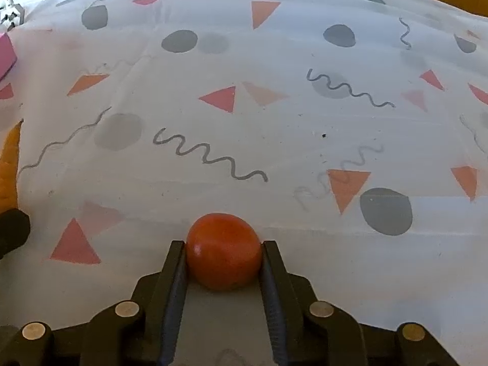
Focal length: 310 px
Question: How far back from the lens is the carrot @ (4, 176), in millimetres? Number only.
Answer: 121

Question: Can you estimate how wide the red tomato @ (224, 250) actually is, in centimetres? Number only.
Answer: 2.8

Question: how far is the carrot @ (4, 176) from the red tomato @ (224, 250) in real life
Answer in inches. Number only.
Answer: 4.2

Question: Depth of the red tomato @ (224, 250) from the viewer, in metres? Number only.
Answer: 0.108

